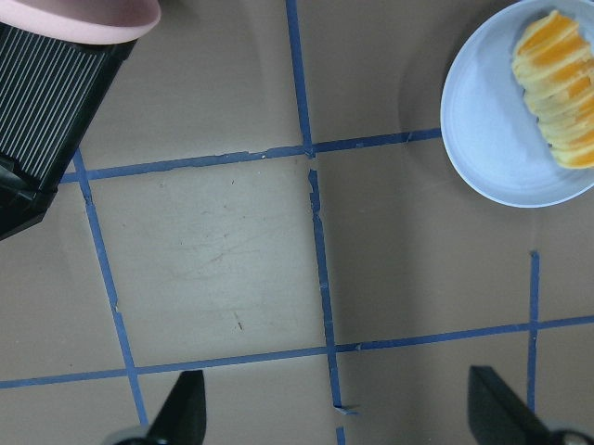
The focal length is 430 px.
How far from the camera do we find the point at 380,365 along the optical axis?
1.759 feet

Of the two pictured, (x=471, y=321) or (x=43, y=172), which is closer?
(x=43, y=172)

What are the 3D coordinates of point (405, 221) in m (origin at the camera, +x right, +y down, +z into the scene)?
(0.111, 0.000, 0.479)

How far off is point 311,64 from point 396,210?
178mm

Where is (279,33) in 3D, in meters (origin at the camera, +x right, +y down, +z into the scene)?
(-0.024, -0.180, 0.415)

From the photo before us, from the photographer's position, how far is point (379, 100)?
0.44 metres

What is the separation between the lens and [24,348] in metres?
0.52

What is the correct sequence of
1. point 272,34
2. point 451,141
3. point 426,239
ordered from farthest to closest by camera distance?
point 426,239, point 451,141, point 272,34

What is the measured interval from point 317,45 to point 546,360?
0.46m

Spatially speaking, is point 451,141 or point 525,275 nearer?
point 451,141

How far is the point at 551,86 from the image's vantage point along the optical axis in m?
0.41

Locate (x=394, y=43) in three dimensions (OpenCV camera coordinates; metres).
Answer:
(0.087, -0.173, 0.420)

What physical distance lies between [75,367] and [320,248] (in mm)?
333

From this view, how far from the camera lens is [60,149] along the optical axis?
429mm

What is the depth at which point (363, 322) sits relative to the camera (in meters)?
0.52

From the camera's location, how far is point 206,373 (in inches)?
20.97

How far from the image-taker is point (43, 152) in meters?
0.43

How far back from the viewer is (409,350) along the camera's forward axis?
530 millimetres

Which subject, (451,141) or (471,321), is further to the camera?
(471,321)

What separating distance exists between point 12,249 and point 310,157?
1.131ft

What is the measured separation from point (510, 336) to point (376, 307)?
6.70 inches

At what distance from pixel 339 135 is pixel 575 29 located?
24.0cm

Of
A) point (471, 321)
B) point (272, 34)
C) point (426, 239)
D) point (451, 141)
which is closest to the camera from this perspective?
point (272, 34)
